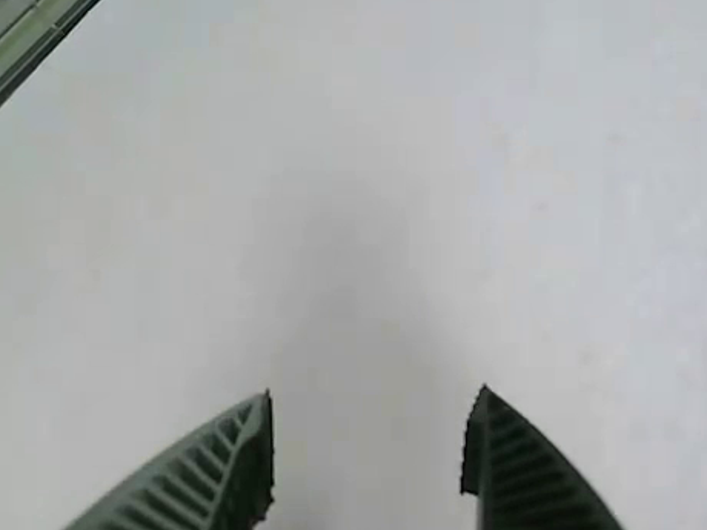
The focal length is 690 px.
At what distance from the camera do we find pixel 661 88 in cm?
22.4

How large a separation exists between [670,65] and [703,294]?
0.077m

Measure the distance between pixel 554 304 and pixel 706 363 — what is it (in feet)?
0.137

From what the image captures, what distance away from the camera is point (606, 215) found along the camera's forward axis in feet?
0.701

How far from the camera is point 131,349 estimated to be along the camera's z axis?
0.882 feet

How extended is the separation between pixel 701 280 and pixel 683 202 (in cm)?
2.4

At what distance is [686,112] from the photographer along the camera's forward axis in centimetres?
21.9

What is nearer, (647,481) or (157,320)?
(647,481)

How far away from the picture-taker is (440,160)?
247 millimetres

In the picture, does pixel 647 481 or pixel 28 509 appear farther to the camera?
pixel 28 509

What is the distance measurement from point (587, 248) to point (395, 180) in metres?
0.071

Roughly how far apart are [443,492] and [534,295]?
64 mm

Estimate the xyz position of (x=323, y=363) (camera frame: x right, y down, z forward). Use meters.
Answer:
(-0.010, 0.032, 0.228)

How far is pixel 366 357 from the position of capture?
0.223m

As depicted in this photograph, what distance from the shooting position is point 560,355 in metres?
0.204

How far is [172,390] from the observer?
252mm

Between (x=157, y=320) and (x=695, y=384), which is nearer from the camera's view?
(x=695, y=384)

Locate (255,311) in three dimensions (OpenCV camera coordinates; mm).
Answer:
(-36, 17, 252)

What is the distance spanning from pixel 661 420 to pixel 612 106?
10.0cm

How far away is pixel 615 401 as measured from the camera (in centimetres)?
19.2

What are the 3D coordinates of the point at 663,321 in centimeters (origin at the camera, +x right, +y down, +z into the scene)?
(8.5, 1.6, 19.7)
